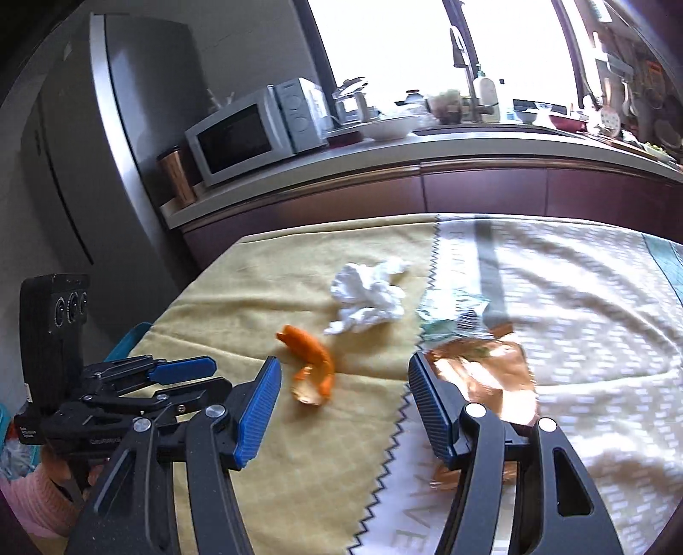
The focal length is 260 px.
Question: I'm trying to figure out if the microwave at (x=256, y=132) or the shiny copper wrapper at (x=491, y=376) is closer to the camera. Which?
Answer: shiny copper wrapper

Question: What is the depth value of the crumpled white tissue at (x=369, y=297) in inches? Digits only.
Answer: 9.1

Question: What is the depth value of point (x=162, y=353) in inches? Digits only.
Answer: 10.6

